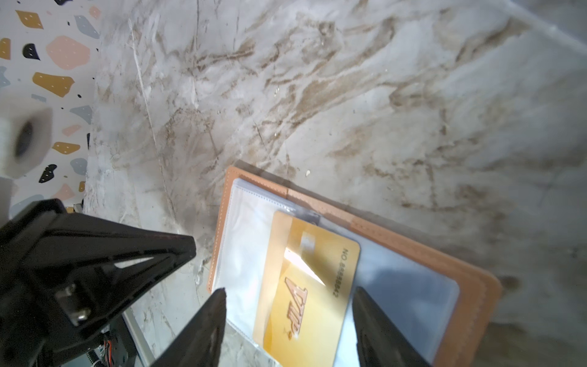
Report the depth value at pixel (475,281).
~0.083 meters
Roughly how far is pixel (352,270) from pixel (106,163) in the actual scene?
~0.441 meters
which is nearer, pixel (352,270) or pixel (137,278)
Pixel (352,270)
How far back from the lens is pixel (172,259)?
~0.146 meters
